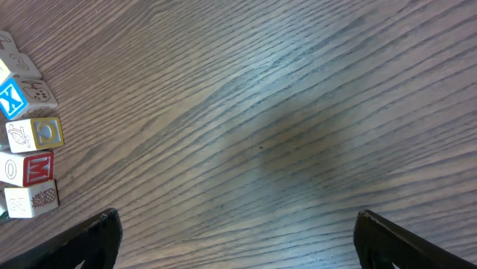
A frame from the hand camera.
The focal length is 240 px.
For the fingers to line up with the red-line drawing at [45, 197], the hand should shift twenty centimetres to the left.
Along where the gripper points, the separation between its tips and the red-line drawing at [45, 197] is twelve centimetres.
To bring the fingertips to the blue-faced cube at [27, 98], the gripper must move nineteen centimetres to the left, one centimetre up and fourteen centimetres forward.
